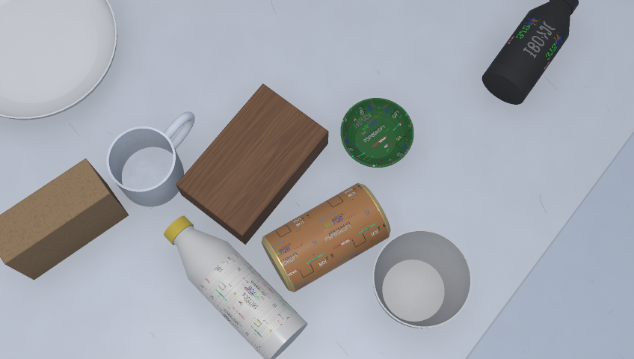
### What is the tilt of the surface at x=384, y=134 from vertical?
90°

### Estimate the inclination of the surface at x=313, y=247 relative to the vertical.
75°

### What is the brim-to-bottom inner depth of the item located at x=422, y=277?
2.9 in

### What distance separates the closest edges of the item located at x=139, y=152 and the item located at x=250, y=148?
0.2 in

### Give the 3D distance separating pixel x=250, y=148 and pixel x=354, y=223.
5.5 in

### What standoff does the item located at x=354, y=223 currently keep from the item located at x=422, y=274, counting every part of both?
0.6 in

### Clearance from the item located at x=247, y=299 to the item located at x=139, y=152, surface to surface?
1.3 in

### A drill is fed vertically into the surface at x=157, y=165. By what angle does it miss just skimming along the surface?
90°

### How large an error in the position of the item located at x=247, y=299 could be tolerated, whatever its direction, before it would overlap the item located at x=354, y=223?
0.4 in

